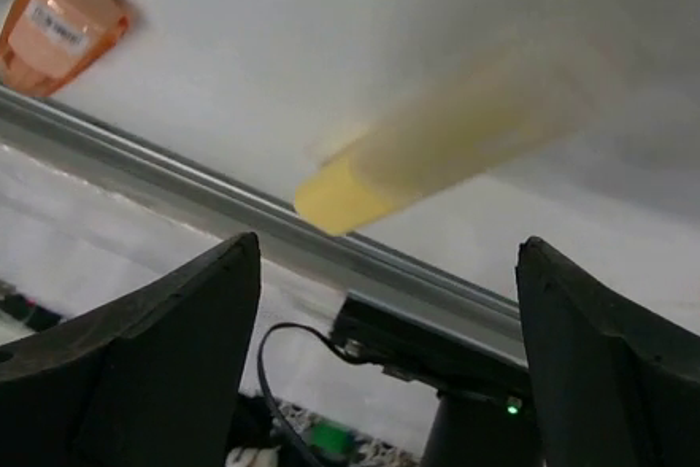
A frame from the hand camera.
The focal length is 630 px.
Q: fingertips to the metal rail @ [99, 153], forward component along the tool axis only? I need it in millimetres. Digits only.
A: 114
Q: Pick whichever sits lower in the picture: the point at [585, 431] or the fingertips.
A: the point at [585, 431]
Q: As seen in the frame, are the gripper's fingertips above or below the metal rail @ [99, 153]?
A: below
